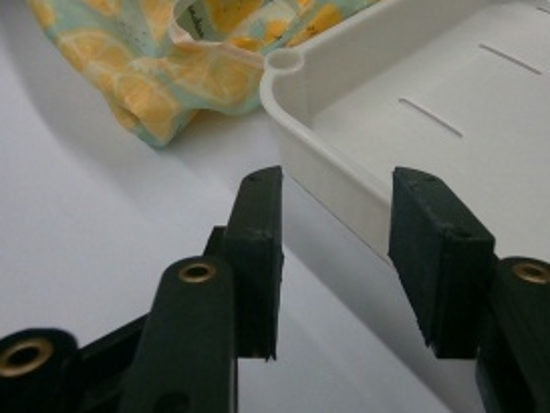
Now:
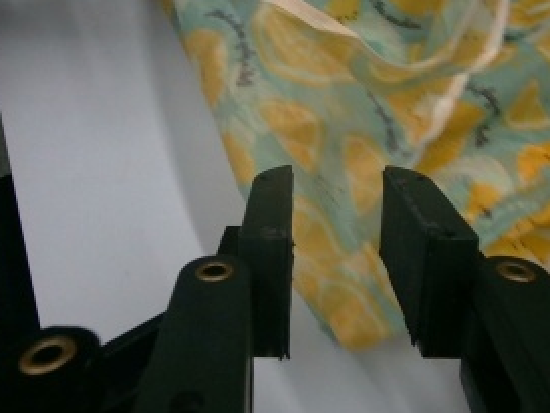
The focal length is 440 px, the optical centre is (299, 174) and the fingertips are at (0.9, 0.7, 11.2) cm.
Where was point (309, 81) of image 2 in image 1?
out of view
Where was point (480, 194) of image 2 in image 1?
[273, 28]
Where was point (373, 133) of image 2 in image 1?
out of view
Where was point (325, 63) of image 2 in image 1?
out of view
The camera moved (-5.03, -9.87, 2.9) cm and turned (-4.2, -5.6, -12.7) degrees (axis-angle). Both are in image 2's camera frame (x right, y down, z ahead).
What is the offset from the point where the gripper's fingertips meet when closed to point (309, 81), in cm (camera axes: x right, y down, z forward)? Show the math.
Same point in image 1: out of view, so can't triangulate
Depth by eye ≈ 18.7 cm
Right of the camera = (x - centre x) · depth / focal length = (309 - 299) · 18.7 / 440 = 0.4 cm
Down from the camera = (y - centre y) · depth / focal length = (81 - 174) · 18.7 / 440 = -4.0 cm
Offset = (right, down, depth) - fingertips = (0.4, -4.0, 18.7) - (0.9, 0.7, 11.2) = (-0.5, -4.7, 7.5) cm
Between the fingers? no
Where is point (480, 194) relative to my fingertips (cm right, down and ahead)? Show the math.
Same point in image 1: (273, 28)
Lens distortion: small
Corrected for the turn = (273, 28) rotated by (4.2, 5.6, 12.7) degrees = (353, -6)
Disparity in y = -6 - 194 = -200 px
Pixels from centre = -6 - 174 = -180 px
Depth = (focal length · move down - pixels from centre · move ahead) / disparity = (440 · (-9.87) - (-180) · 2.9) / (-200) = (-4342.8 - (-522)) / (-200) = -3820.8 / (-200) = 19.1 cm
Right of the camera = (x - centre x) · depth / focal length = (480 - 299) · 19.1 / 440 = 7.9 cm
Down from the camera = (y - centre y) · depth / focal length = (194 - 174) · 19.1 / 440 = 0.9 cm
Offset = (right, down, depth) - fingertips = (7.9, 0.9, 19.1) - (0.9, 0.7, 11.2) = (7.0, 0.2, 7.9) cm
Between the fingers? no
